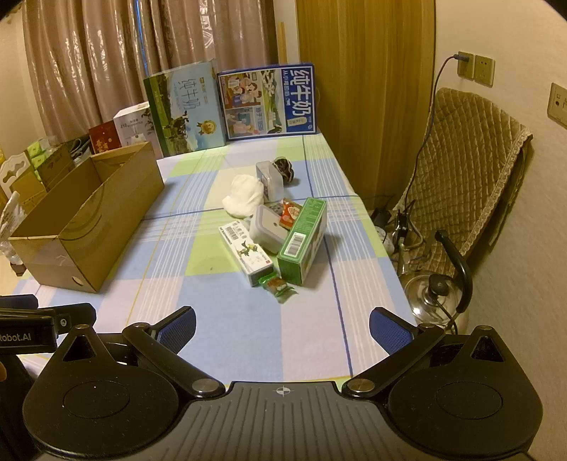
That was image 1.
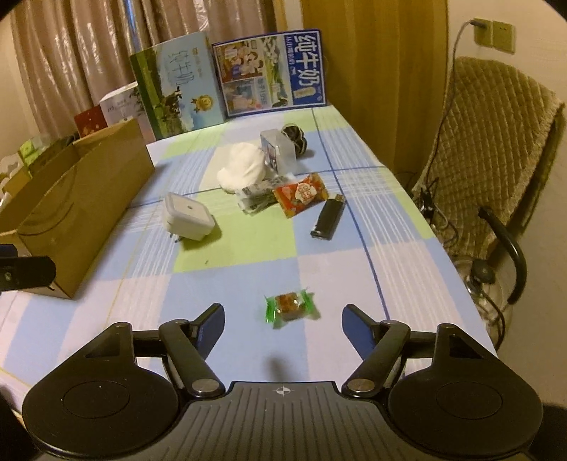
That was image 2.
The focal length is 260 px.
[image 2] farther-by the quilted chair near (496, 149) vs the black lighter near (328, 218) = 17.2 cm.
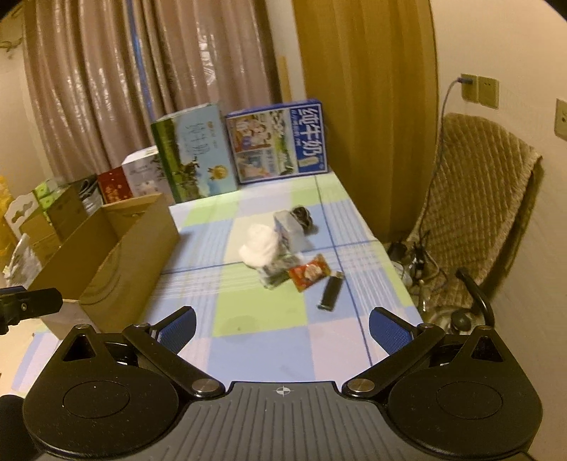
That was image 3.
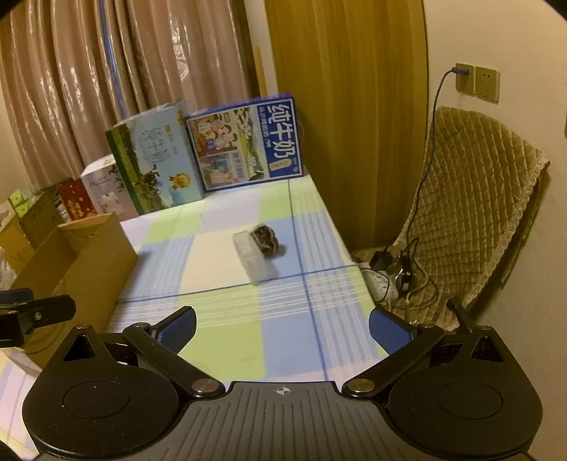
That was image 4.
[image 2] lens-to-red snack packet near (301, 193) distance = 33.5 cm.
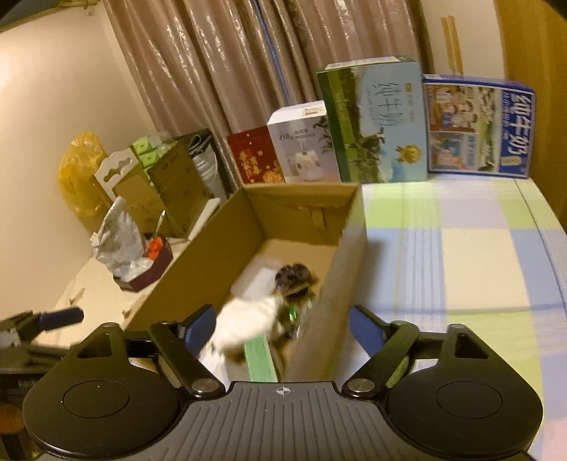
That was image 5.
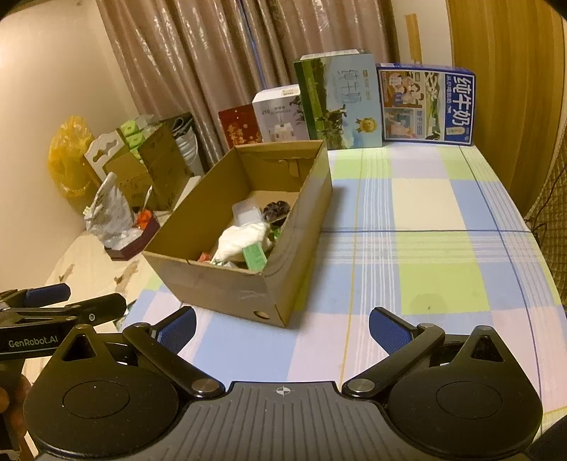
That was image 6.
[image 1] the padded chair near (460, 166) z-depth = 63.6 cm.
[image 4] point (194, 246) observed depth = 53.7 cm.
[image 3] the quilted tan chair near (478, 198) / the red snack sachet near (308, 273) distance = 58.3 cm.
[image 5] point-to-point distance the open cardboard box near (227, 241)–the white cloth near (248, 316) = 14.8 cm.
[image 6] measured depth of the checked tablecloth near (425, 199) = 49.2 cm.
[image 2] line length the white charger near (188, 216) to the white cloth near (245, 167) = 13.5 cm.
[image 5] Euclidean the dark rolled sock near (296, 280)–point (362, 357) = 14.7 cm.
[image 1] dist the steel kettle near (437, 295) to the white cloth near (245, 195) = 42.7 cm.
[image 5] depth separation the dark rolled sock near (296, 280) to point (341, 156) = 15.4 cm.
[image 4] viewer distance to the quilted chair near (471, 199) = 55.6 cm.
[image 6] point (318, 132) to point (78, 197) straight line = 146.9 cm.
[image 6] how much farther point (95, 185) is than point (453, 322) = 92.3 cm.
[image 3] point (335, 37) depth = 61.8 cm.
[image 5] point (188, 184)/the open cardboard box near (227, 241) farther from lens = Point (188, 184).
